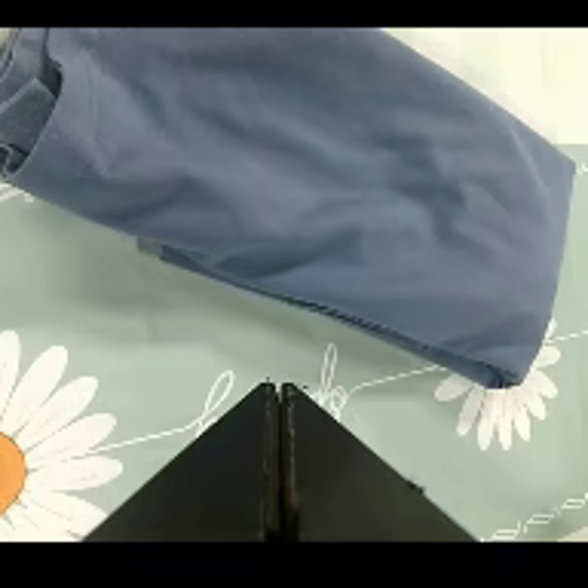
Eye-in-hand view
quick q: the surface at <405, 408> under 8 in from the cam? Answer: no
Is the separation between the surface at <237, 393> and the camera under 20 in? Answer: yes
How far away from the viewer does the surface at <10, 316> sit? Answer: 12.0 in
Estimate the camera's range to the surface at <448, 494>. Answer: 17.1 in
